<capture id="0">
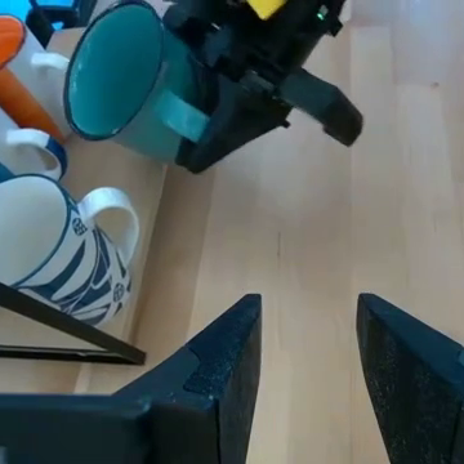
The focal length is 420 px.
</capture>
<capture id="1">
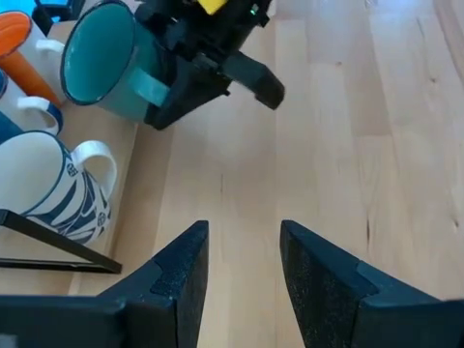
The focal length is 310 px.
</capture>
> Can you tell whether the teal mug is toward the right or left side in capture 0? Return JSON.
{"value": "left"}
